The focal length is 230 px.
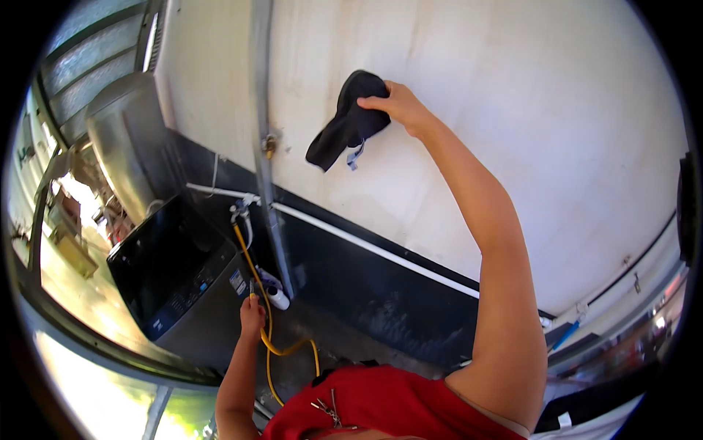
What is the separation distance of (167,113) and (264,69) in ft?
3.007

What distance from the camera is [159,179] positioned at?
2.650 ft

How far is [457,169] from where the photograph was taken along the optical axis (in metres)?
0.318

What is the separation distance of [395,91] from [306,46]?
286 millimetres

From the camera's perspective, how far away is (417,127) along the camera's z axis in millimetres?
327

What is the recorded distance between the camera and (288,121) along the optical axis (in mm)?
593

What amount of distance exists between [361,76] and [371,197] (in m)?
0.343

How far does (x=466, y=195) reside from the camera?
0.320m

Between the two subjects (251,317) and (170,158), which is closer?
(251,317)

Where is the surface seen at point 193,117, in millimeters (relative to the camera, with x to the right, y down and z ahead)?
(-775, -438, 829)

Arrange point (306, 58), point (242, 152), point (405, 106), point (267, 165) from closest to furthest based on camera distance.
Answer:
point (405, 106), point (306, 58), point (267, 165), point (242, 152)

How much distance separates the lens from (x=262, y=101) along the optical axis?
591 millimetres

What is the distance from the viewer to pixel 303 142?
611 mm

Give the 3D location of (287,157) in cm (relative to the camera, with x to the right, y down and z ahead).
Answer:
(-20.7, -16.2, 68.7)

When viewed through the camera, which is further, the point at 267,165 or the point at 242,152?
the point at 242,152

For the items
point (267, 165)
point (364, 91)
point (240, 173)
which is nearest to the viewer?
point (364, 91)

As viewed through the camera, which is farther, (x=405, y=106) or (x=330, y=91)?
(x=330, y=91)

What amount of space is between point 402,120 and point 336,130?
13.2cm

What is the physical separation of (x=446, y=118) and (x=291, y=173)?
1.682ft

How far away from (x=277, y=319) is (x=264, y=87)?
2.189 m

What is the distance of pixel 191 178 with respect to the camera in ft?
3.683

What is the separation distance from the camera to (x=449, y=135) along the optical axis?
30.4 centimetres

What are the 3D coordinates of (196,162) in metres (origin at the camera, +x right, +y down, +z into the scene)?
(-0.868, -0.254, 1.014)
